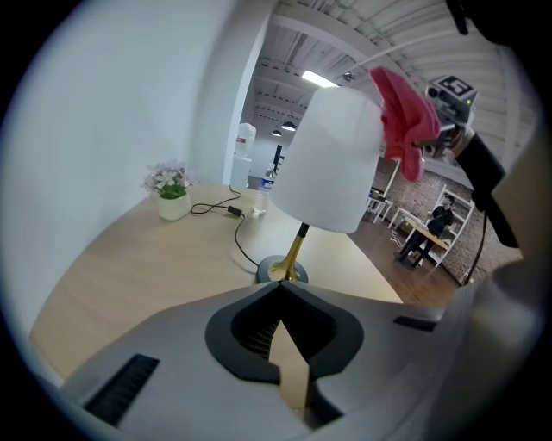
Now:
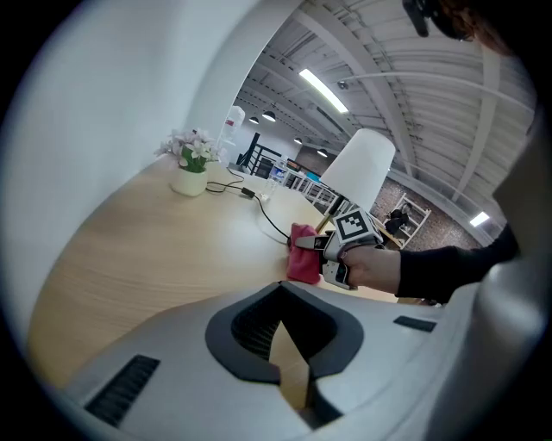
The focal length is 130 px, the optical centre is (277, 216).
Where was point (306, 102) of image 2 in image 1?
hidden
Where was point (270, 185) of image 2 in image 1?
[262, 199]
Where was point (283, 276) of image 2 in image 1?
hidden
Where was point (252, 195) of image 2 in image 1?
[238, 212]
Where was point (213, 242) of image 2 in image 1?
[168, 265]
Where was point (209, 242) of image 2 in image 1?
[164, 265]
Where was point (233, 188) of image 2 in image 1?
[219, 207]
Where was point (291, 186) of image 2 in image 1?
hidden
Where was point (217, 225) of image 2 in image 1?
[182, 248]
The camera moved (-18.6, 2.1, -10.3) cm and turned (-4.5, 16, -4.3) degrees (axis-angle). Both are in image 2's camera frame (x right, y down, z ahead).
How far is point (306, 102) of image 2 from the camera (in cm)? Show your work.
Match in image 1: hidden, so can't triangulate
Estimated depth ≈ 339.1 cm
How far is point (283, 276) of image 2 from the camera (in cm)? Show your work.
Match in image 1: hidden, so can't triangulate
Estimated depth ≈ 28.7 cm
